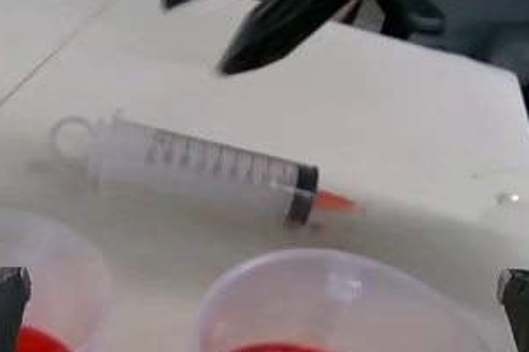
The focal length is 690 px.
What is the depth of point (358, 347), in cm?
23.9
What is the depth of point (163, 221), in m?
0.384
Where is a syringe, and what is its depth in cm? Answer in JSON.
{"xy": [127, 153], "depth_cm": 39.1}
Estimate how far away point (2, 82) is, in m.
0.467
